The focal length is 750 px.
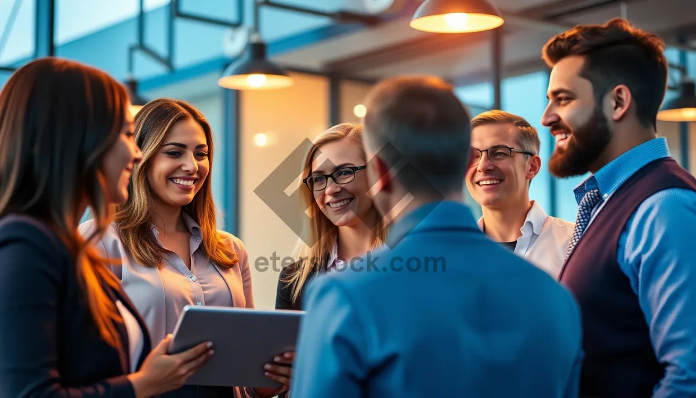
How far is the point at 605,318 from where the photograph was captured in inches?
62.7

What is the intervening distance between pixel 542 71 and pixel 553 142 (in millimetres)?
658

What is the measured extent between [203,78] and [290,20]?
111 centimetres

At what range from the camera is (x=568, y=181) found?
5.98 meters

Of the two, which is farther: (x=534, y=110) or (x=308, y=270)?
(x=534, y=110)

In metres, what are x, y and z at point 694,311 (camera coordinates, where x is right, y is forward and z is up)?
(0.69, 1.50, -0.22)

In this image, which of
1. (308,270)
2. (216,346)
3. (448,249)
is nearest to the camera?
(448,249)

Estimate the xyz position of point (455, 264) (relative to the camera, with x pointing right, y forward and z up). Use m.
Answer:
(0.16, 1.14, -0.10)

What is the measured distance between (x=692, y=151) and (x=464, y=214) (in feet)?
16.3

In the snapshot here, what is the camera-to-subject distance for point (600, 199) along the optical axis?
1.82m

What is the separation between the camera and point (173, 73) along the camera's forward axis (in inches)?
287

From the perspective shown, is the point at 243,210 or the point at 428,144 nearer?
the point at 428,144

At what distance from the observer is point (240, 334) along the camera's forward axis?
167 centimetres

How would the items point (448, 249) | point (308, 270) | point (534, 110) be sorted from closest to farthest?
point (448, 249) < point (308, 270) < point (534, 110)

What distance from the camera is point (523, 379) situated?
1.15 meters

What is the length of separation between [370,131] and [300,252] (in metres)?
1.41

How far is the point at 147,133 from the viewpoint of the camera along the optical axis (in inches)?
92.4

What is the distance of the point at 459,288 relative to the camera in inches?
44.3

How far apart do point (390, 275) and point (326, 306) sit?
0.35 feet

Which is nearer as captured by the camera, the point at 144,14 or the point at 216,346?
the point at 216,346

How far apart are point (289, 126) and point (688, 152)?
3488 millimetres

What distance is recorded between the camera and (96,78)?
4.67 feet

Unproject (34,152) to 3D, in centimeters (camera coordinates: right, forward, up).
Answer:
(-57, 135, 8)
